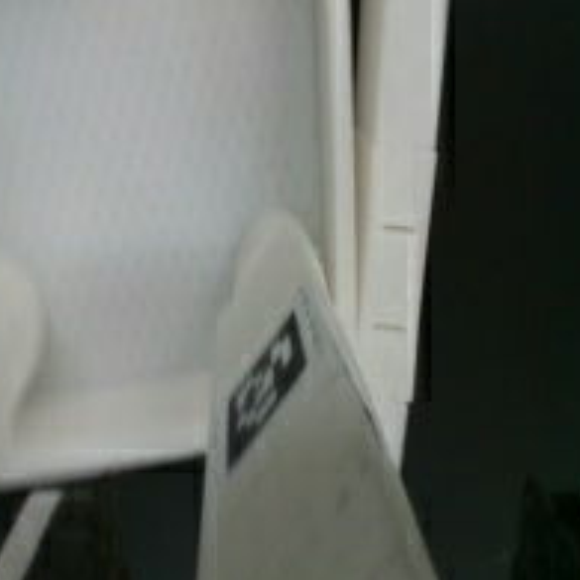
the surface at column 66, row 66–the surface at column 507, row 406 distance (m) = 0.19
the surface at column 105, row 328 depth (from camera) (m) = 0.18
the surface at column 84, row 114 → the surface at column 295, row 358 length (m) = 0.11
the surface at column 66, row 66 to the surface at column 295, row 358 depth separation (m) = 0.06
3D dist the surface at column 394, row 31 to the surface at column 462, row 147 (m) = 0.05
